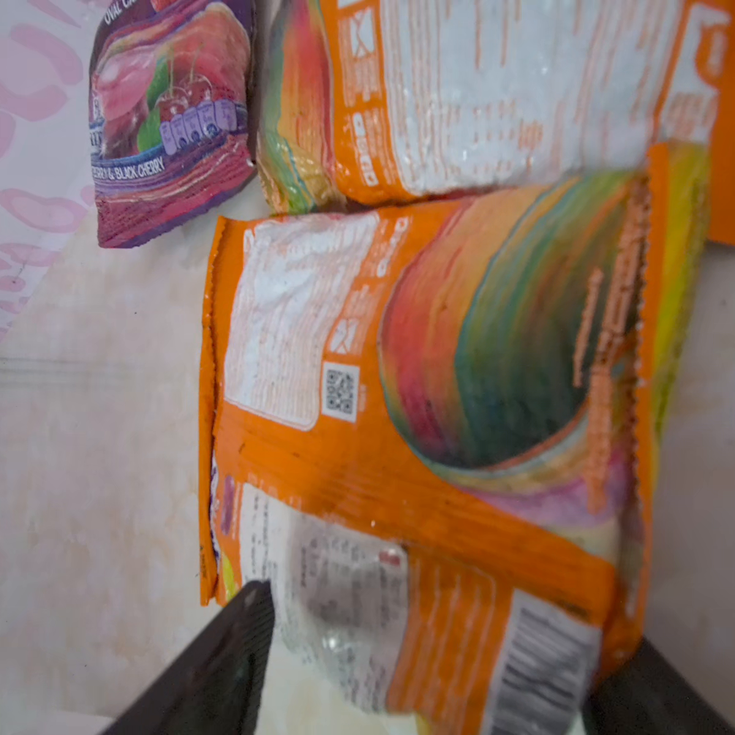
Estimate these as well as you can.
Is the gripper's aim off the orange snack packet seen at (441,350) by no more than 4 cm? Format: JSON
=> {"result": false}
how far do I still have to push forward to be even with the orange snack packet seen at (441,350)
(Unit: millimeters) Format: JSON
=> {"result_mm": 11}
